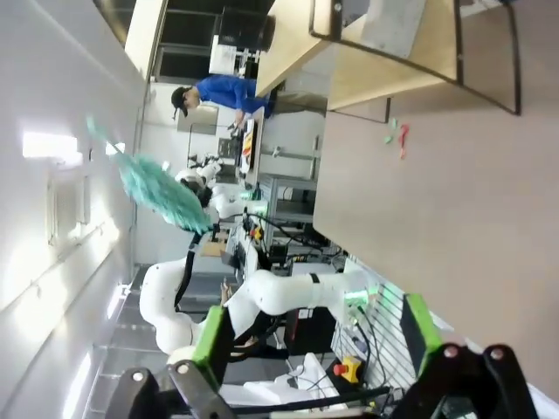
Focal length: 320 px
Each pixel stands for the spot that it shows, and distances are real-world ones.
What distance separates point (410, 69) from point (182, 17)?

575.2 cm.

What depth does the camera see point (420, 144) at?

60.3 cm.

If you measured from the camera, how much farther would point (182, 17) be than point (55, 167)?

235.0 cm.

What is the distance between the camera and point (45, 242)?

226.0 cm.

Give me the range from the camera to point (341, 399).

62.8 cm.

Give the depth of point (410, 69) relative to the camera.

39.8 cm.

